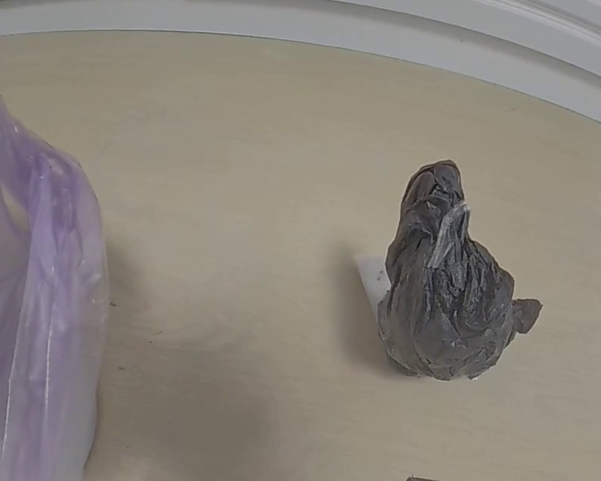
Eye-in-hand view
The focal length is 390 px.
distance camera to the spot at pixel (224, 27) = 0.64 metres.
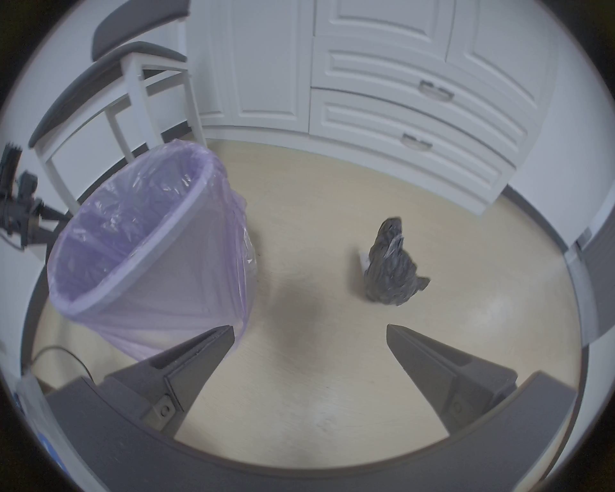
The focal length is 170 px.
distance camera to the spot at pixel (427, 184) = 0.54 metres.
